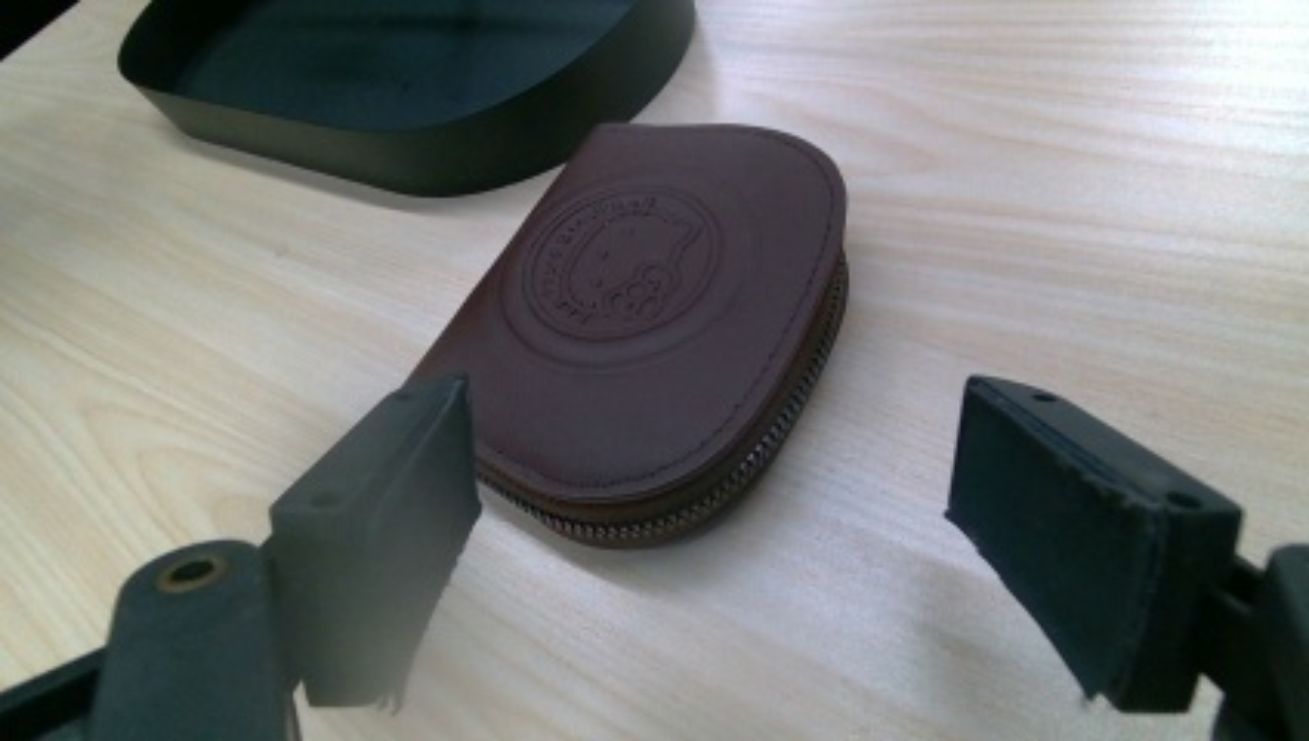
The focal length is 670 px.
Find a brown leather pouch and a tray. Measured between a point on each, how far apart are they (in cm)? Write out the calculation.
Brown leather pouch: at (637, 338), depth: about 14.4 cm
Tray: at (415, 97), depth: about 27.1 cm
Offset in the image plane: about 14.0 cm
Depth offset = 27.1 - 14.4 = 12.7 cm
Total distance = sqrt(offset in the image plane^2 + depth offset^2) = sqrt(14.0^2 + 12.7^2) = 18.9 cm
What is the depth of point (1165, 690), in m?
0.068
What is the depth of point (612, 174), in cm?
17.6
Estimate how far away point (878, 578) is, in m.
0.132
